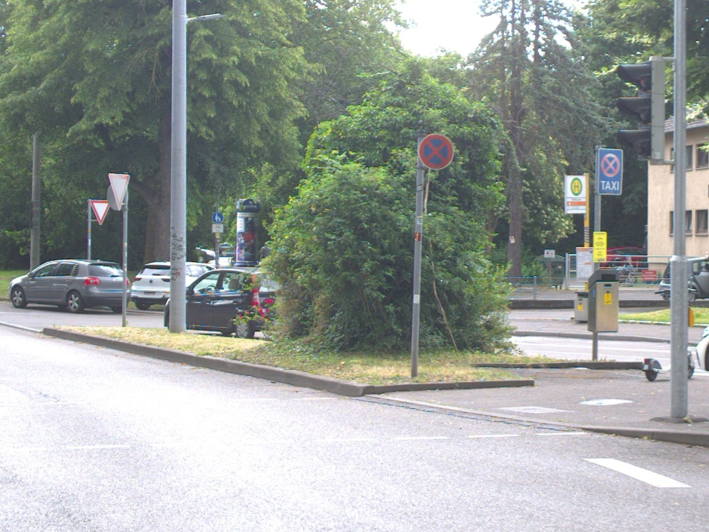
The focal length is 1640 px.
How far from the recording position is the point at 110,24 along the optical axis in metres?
52.0

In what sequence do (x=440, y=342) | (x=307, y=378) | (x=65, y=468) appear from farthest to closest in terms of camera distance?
(x=440, y=342), (x=307, y=378), (x=65, y=468)

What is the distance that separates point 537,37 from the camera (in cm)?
5975

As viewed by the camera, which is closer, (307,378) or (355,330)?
(307,378)

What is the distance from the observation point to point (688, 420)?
14.7 m

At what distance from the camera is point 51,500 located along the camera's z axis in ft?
33.5

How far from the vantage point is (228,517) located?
378 inches

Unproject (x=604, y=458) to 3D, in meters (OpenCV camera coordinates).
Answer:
(1.97, 1.51, 12.88)

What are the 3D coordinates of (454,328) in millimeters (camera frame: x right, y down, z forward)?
(1443, 893, 23603)

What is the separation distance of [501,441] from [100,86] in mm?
39199

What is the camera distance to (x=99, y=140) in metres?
56.9

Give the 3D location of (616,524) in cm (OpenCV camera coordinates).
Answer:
(154, 151, 961)

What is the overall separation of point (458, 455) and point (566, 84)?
1836 inches

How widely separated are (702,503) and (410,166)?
13.1 meters

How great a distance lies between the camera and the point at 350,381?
19.2 metres

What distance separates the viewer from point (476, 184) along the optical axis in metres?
23.4

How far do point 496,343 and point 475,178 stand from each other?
244 centimetres

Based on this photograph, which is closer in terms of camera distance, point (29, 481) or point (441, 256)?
point (29, 481)

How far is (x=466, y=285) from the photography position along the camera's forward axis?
22.4 meters

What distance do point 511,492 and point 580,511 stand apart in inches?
38.4

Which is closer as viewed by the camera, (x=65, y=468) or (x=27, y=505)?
(x=27, y=505)

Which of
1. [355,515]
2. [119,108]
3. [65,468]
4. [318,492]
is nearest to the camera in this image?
[355,515]

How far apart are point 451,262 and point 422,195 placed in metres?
1.10
